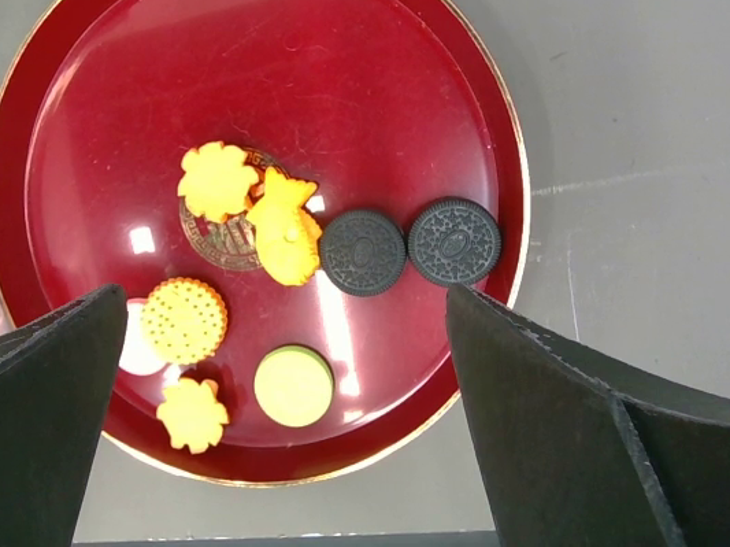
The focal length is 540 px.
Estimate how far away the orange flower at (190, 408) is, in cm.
30.4
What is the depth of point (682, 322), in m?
0.26
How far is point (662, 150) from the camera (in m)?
0.26
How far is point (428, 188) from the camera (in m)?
0.28
